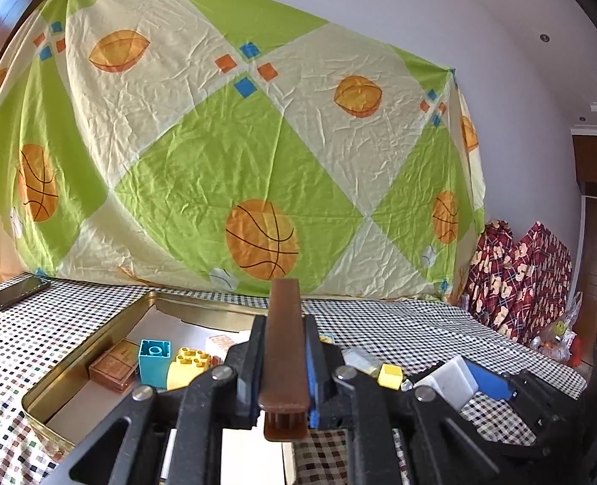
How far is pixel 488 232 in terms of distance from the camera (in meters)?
0.82

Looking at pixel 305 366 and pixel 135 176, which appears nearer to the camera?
pixel 305 366

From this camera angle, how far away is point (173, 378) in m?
0.19

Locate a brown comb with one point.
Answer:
[284, 349]

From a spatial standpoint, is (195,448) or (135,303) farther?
(135,303)

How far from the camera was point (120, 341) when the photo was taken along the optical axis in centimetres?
23.8

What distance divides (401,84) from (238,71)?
44.8cm

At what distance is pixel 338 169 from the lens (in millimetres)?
548

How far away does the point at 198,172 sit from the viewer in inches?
17.49

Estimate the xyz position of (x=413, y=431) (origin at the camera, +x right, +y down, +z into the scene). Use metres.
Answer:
(0.034, 0.053, 0.054)

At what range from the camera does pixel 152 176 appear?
0.41 metres

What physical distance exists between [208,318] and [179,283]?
0.596ft

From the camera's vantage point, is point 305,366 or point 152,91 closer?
point 305,366

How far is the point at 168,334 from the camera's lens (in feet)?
0.99

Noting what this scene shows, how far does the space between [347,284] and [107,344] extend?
1.675 ft

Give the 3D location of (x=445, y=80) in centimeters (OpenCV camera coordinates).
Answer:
(51.5, -56.6, 65.9)

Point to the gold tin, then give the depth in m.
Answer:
(80,362), 0.155 m

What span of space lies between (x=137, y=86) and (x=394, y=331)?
708mm

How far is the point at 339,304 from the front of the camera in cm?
59.1
